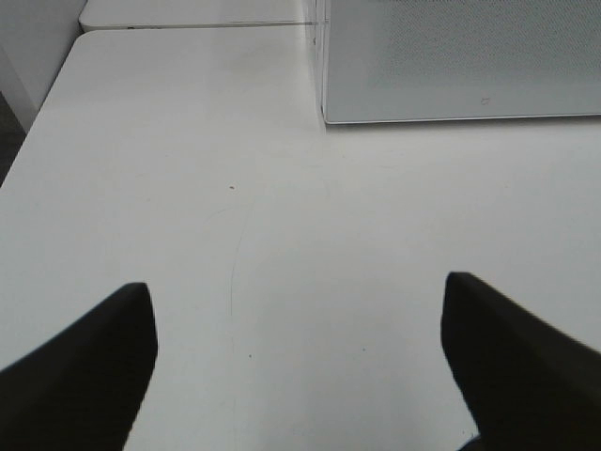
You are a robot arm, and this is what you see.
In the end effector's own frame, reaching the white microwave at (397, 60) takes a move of 10.5cm to the right, 4.2cm up and 38.5cm forward.
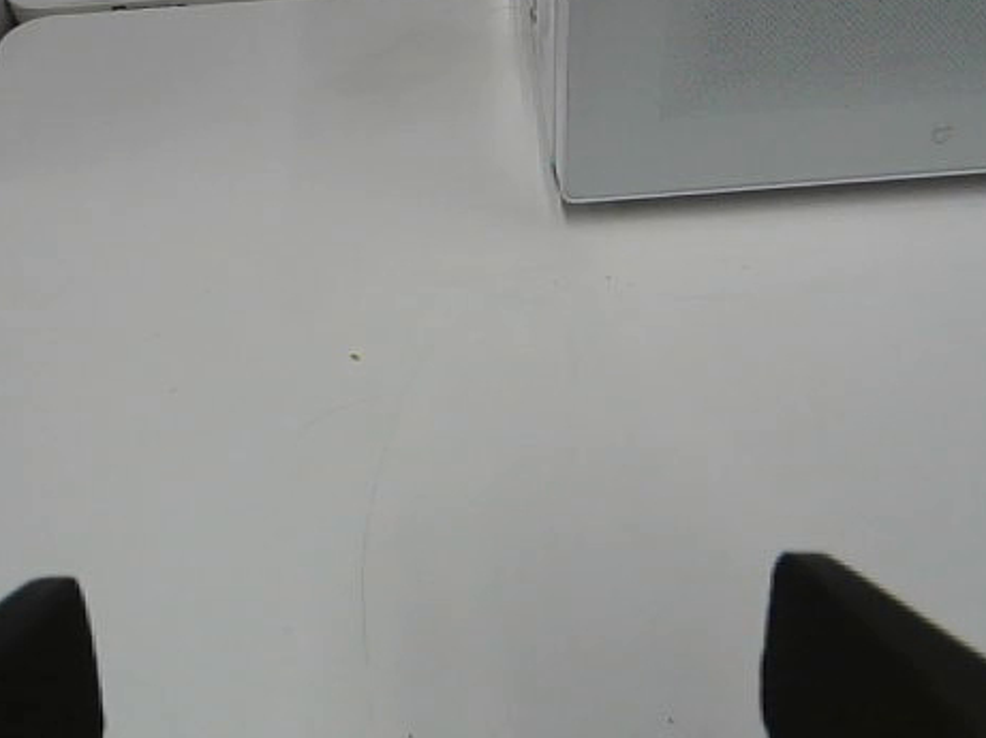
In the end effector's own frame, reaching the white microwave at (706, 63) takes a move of 12.7cm to the right, 4.5cm up and 38.6cm forward.
